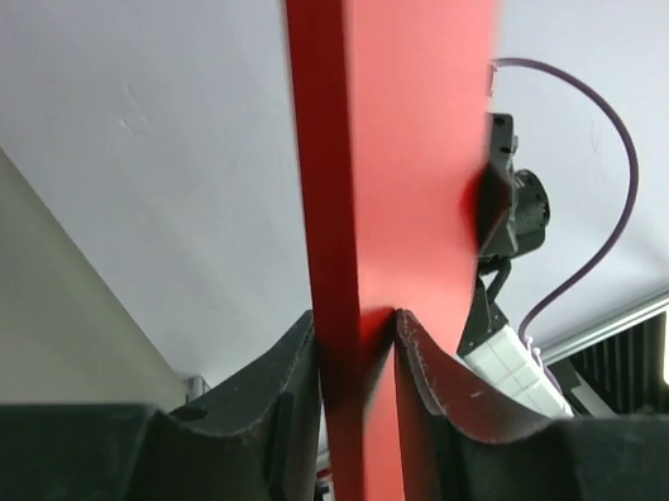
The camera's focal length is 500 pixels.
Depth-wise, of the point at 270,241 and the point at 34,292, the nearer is the point at 34,292.
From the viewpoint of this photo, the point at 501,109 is 0.698 m away.
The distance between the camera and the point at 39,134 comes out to 0.576 m.
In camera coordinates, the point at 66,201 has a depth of 0.610 m.
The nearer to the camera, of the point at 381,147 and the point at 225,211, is the point at 381,147.
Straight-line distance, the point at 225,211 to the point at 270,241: 0.077 m.
